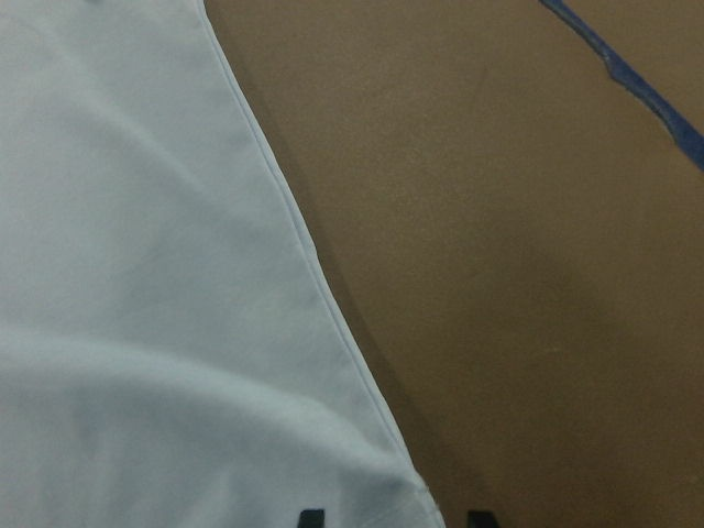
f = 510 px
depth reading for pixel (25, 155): 270 mm
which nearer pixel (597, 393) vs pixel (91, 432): pixel (597, 393)
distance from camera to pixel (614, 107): 209 mm
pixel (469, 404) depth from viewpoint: 176 mm
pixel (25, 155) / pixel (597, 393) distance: 293 mm
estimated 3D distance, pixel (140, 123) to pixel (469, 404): 211 mm
